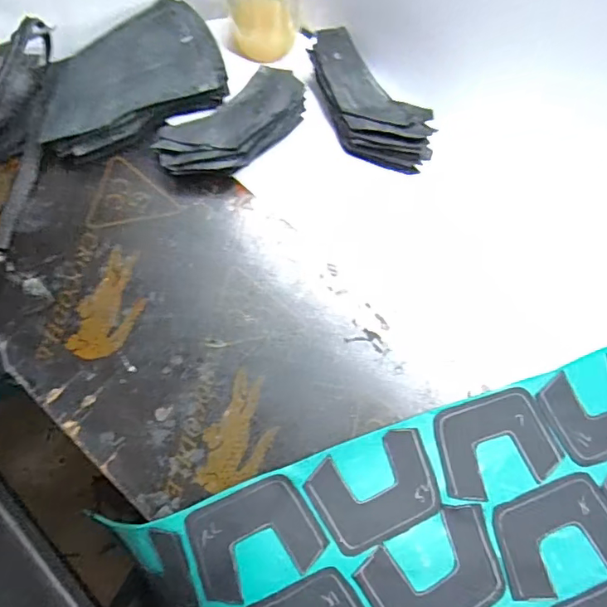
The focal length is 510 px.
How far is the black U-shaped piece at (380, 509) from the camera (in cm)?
42.6
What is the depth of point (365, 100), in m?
0.478
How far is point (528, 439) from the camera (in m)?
0.435
